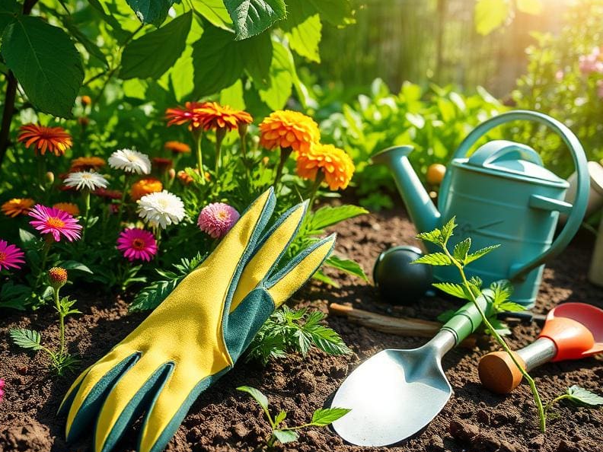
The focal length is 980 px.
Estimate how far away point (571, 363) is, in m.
1.136
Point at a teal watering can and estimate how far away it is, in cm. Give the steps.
Location: (499, 203)
Opposite edges: (372, 160), (576, 229)
Span in pixels = √((576 − 372)² + (229 − 160)²) = 215 px
Real span ≈ 26.8 cm
Distance = focal length × real span / span in pixels = 980 × 26.8 / 215 = 122.2 cm
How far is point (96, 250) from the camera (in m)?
1.140
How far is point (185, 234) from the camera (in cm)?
115.6
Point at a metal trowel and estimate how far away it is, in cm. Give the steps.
Location: (403, 386)
Opposite edges: (345, 439), (489, 303)
Span in pixels = √((489 − 345)² + (439 − 303)²) = 198 px
Real span ≈ 20.3 cm
Distance = focal length × real span / span in pixels = 980 × 20.3 / 198 = 100.5 cm
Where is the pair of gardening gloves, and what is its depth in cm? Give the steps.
Location: (193, 333)
Opposite edges: (69, 438), (307, 205)
Span in pixels = √((307 − 69)² + (438 − 205)²) = 333 px
Real span ≈ 32.5 cm
Distance = focal length × real span / span in pixels = 980 × 32.5 / 333 = 95.6 cm
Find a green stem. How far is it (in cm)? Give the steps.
Location: (501, 340)
Opposite edges: (445, 244), (545, 428)
Span in pixels = √((545 − 445)² + (428 − 244)²) = 209 px
Real span ≈ 21.2 cm
Distance = focal length × real span / span in pixels = 980 × 21.2 / 209 = 99.4 cm
